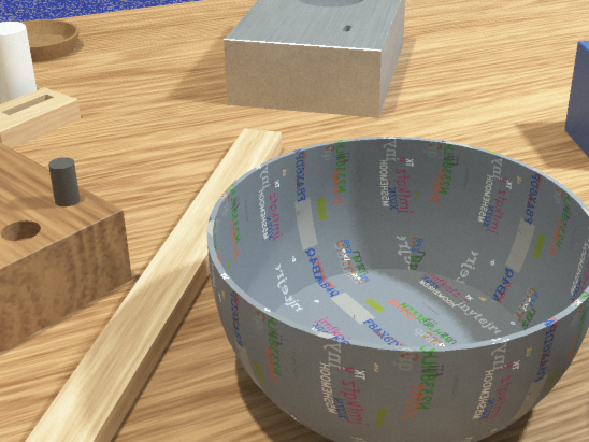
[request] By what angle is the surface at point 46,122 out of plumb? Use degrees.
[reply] 0 degrees.
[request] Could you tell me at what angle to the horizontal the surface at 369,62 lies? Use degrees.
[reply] 90 degrees.
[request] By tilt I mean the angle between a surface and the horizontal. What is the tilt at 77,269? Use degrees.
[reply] 90 degrees.
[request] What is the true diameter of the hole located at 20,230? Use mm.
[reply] 17 mm.
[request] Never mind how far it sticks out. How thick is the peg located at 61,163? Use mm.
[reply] 12 mm.
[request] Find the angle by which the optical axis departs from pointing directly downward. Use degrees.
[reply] 58 degrees.
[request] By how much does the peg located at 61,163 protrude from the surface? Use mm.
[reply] 20 mm.
